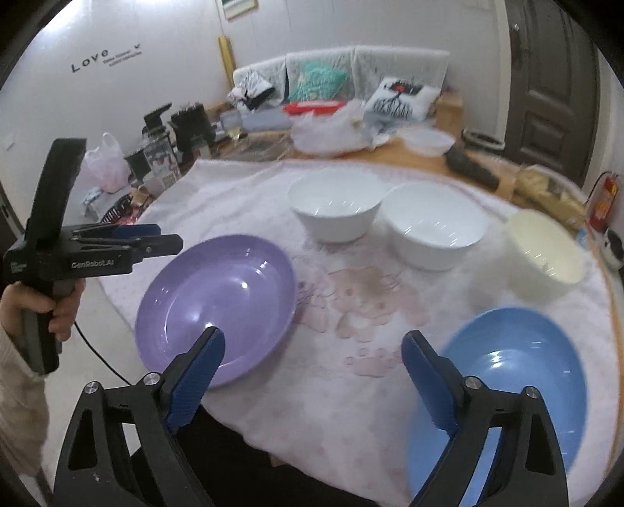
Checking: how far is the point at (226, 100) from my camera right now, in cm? Close to 184.2 cm.
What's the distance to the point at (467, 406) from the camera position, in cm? 5.5 cm or so.
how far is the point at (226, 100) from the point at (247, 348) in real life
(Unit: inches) I get 97.7 in.
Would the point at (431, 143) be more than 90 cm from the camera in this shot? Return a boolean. false
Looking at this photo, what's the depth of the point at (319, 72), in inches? 50.3 in.
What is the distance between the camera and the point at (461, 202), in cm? I'd estimate 24.1 cm.
